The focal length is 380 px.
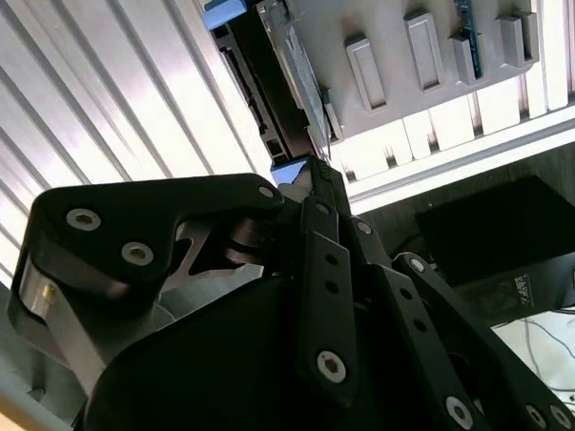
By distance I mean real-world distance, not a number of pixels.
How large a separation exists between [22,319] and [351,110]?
276mm

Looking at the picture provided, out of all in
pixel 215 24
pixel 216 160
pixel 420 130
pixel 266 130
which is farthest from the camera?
pixel 216 160

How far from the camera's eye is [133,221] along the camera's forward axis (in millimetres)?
83

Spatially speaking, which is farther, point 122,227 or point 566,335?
point 566,335

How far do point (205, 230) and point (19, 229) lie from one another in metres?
0.39

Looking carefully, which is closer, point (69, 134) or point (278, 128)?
point (278, 128)

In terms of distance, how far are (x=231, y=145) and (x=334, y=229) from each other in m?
0.25

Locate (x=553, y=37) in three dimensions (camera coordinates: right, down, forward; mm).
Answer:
(207, -138, 284)

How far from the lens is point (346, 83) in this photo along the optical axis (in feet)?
0.99

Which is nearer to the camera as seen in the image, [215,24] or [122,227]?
[122,227]

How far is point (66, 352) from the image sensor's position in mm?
78

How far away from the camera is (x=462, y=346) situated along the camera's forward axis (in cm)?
10.0

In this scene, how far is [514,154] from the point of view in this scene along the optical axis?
33.9cm

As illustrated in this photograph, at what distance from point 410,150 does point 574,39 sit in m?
0.15

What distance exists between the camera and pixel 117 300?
73 mm

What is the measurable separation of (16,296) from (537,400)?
0.12 m

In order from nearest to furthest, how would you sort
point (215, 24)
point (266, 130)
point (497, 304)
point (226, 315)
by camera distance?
point (226, 315) < point (215, 24) < point (266, 130) < point (497, 304)

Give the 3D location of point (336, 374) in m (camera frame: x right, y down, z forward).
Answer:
(0.009, 0.028, 0.067)

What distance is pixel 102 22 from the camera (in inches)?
11.44

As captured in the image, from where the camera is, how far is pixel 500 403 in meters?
0.09

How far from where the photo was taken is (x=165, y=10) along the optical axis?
28.5 cm

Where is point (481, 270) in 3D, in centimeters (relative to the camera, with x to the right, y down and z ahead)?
(53.2, 15.1, 102.7)
